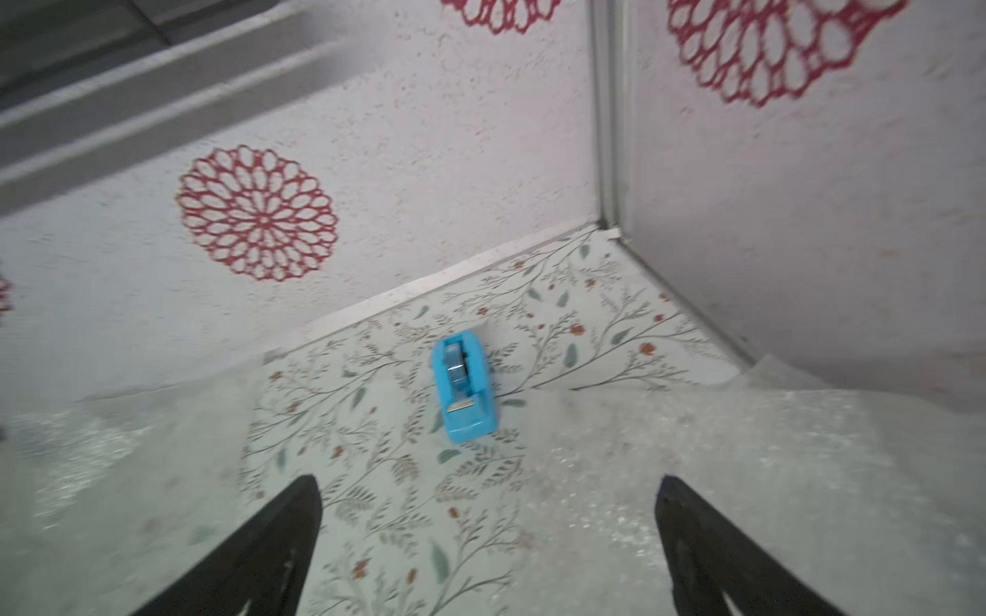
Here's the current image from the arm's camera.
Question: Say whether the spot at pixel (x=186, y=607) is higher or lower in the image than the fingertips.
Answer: lower

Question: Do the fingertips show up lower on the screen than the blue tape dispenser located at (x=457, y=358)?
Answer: yes

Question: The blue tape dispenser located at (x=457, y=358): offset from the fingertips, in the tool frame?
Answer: left: 3.4 centimetres, down: 11.4 centimetres and forward: 22.4 centimetres

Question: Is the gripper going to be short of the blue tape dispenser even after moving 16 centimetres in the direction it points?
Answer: yes

